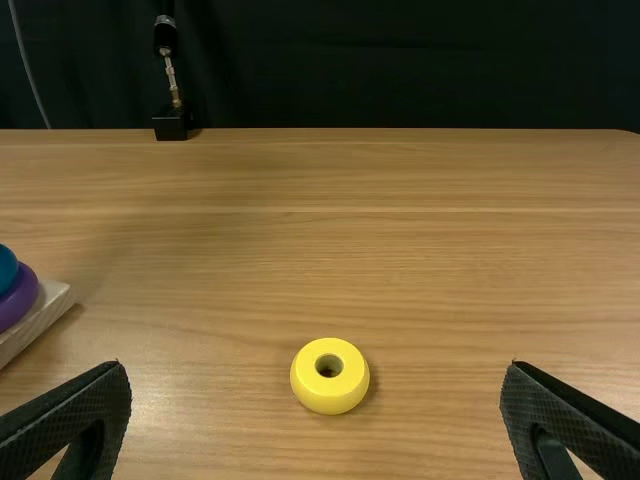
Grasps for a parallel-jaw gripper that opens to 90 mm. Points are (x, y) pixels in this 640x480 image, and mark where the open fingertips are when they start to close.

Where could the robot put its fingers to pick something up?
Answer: [[274, 381], [385, 386]]

